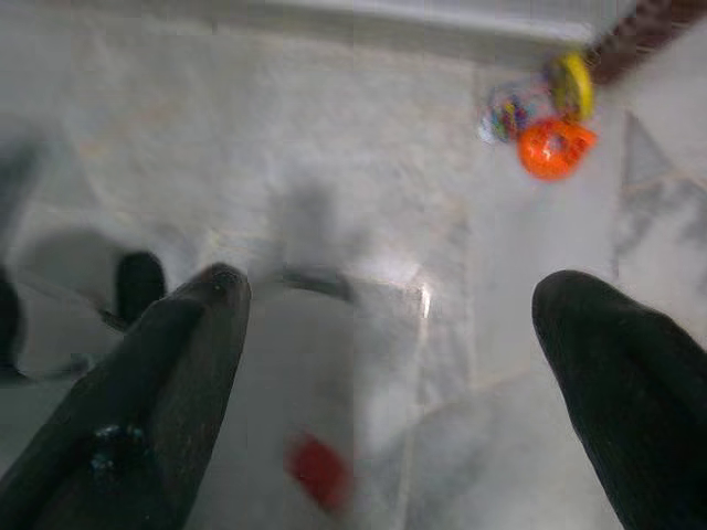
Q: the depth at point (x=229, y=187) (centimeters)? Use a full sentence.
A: Point (x=229, y=187) sits 63.9 cm from the camera.
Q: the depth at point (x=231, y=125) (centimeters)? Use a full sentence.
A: Point (x=231, y=125) sits 64.0 cm from the camera.
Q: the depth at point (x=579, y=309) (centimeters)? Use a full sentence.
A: Point (x=579, y=309) sits 8.4 cm from the camera.
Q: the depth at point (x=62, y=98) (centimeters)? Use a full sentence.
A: Point (x=62, y=98) sits 65.0 cm from the camera.
